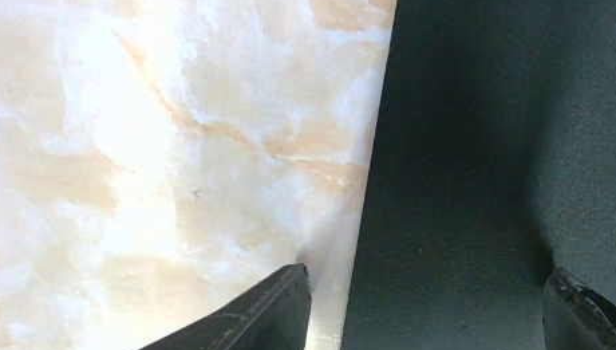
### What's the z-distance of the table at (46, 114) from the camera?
15.1 cm

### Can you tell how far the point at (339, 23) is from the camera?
13.2 cm

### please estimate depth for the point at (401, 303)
15.1 cm

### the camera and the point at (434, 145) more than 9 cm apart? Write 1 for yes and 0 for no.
1

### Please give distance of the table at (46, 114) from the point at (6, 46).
1.7 cm

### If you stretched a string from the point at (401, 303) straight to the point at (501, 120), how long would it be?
5.5 cm

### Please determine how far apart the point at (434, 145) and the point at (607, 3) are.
5.0 cm

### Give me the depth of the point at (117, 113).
14.8 cm

